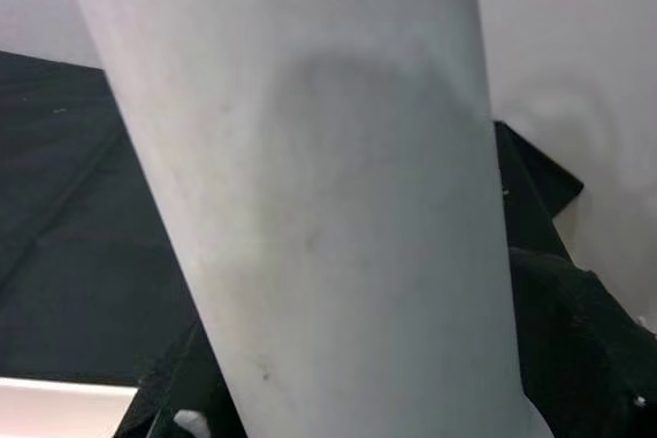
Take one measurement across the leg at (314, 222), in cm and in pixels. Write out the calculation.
Actual span ≈ 4.1 cm
Endpoints: (173, 248), (501, 190)
Span in the image = √((501 - 173)² + (248 - 190)²) = 333 px
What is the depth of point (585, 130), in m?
0.42
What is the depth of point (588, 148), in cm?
43.4
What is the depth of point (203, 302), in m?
0.06
